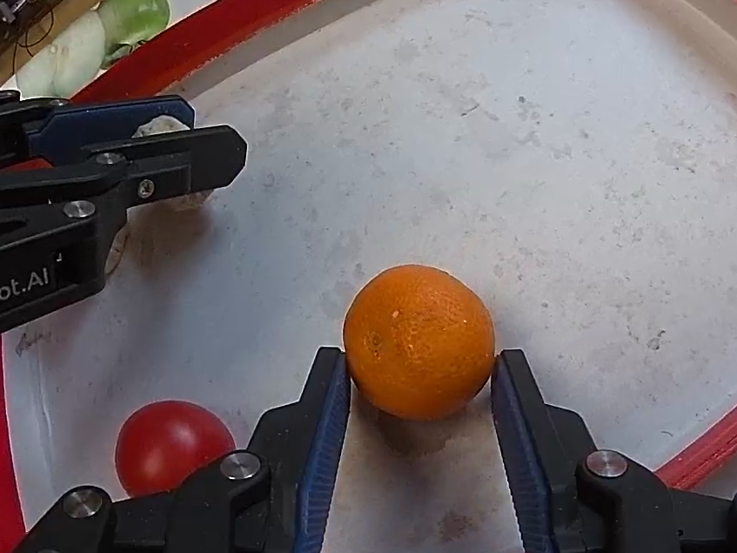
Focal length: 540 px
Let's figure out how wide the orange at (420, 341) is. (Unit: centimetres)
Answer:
Roughly 3.4 centimetres.
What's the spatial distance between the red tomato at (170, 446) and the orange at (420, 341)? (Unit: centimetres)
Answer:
Roughly 6.4 centimetres.
